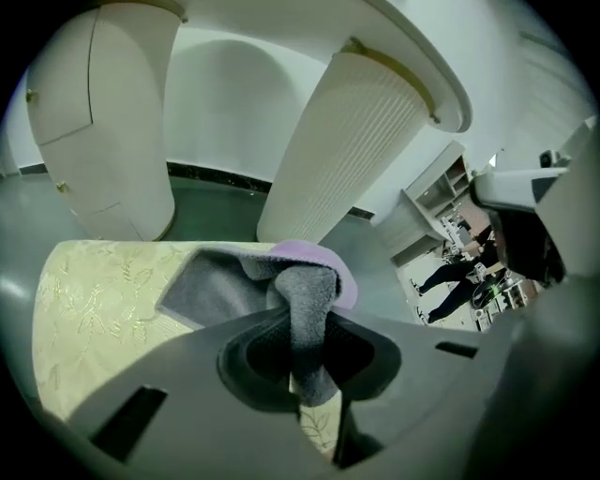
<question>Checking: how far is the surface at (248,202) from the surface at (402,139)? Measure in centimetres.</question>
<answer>The vector from the surface at (248,202) to the surface at (402,139) has a length of 74.8 cm.</answer>
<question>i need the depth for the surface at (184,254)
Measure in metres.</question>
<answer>Seen from the camera, the surface at (184,254) lies at a depth of 0.110 m.</answer>
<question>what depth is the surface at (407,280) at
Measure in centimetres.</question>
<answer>The estimated depth of the surface at (407,280) from the camera is 156.6 cm.</answer>
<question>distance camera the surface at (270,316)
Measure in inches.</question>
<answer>From the viewpoint of this photo, the surface at (270,316) is 3.1 in away.</answer>
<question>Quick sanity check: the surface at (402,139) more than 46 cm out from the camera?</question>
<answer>No.</answer>
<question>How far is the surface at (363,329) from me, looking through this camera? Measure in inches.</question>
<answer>The z-distance from the camera to the surface at (363,329) is 2.6 in.</answer>
